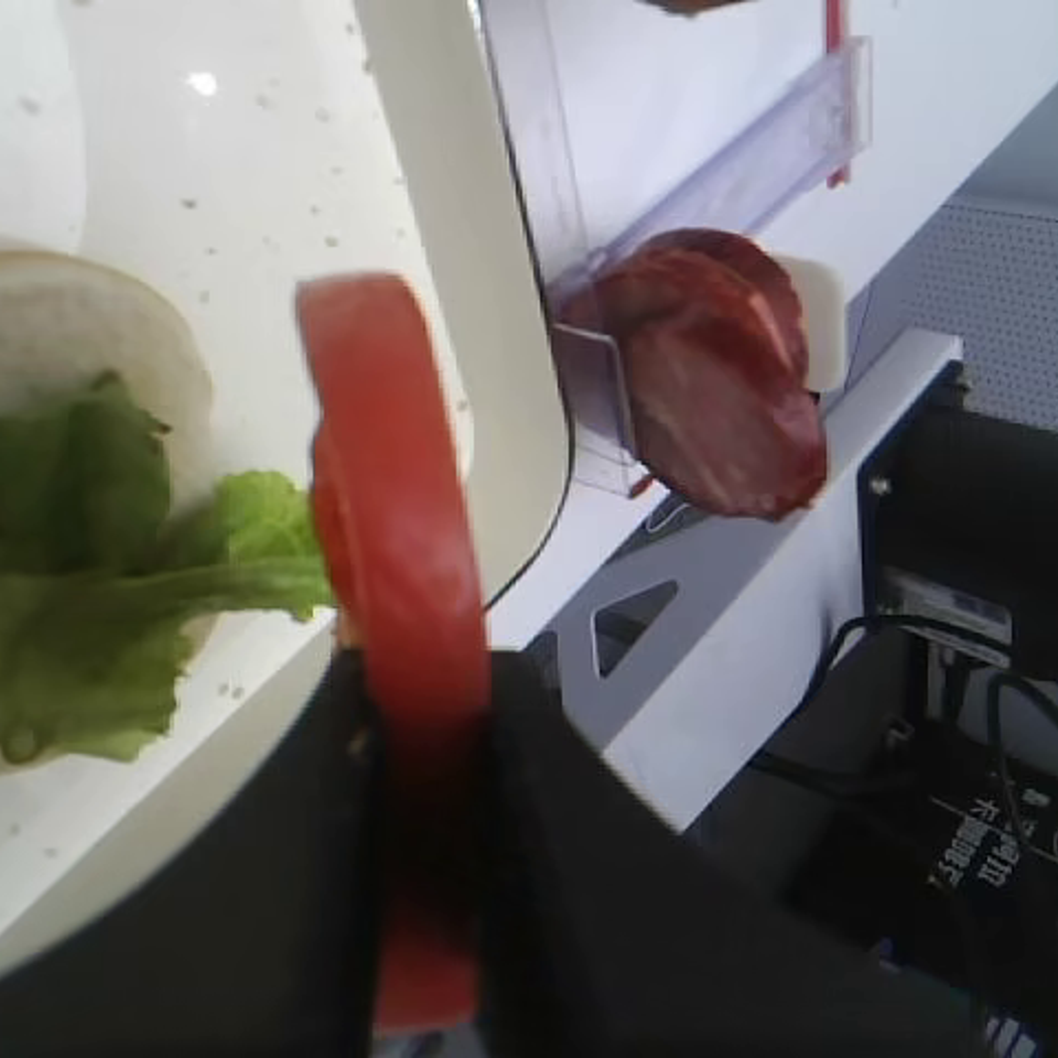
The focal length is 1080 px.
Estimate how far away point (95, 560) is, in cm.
17.5
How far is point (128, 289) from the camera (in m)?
0.177
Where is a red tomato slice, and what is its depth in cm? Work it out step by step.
Location: (389, 501)
Endpoints: (364, 654), (487, 640)
Size in pixels = √((487 − 364)² + (654 − 640)²) = 124 px
True size ≈ 1.1 cm
Distance = focal length × true size / size in pixels = 1080 × 1.1 / 124 = 9.6 cm
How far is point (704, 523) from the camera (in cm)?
42.8
